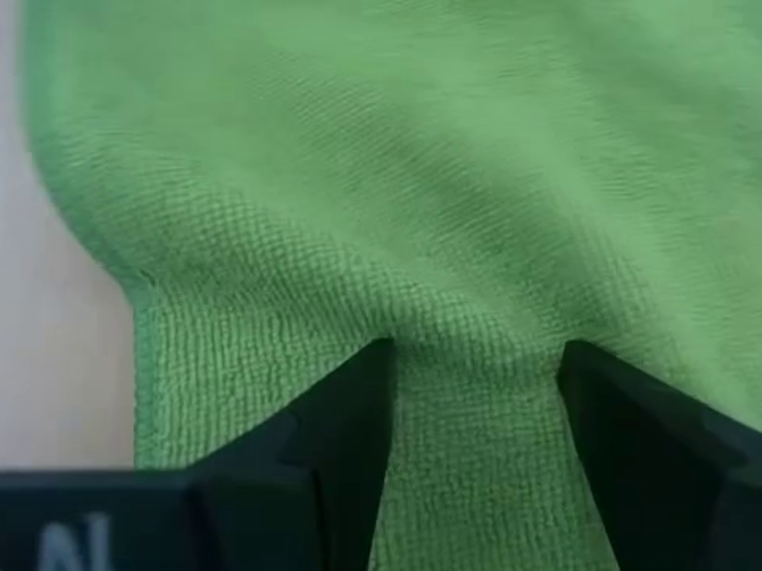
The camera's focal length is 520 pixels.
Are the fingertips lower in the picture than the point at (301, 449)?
no
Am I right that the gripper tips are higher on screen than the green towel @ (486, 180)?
no
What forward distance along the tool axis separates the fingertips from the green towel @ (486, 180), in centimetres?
around 2.2 cm
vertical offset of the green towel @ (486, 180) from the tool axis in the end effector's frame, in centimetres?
3.7 cm up
